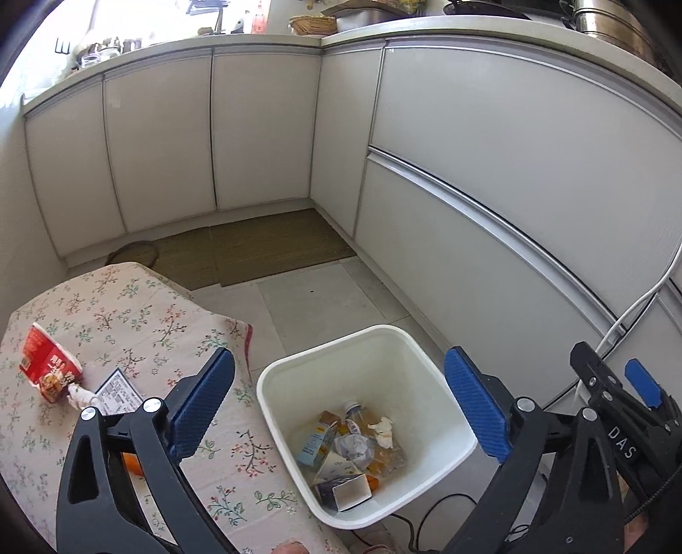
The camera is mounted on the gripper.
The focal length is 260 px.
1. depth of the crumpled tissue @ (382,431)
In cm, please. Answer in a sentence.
The crumpled tissue @ (382,431) has a depth from the camera of 42.1 cm.
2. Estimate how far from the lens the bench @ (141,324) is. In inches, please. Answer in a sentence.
Relative to the camera, the bench @ (141,324) sits at a depth of 12.4 in.
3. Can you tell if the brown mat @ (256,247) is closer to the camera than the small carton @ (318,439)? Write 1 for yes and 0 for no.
0
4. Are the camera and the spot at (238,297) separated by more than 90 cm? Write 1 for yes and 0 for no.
0
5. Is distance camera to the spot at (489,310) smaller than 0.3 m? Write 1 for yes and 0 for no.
0
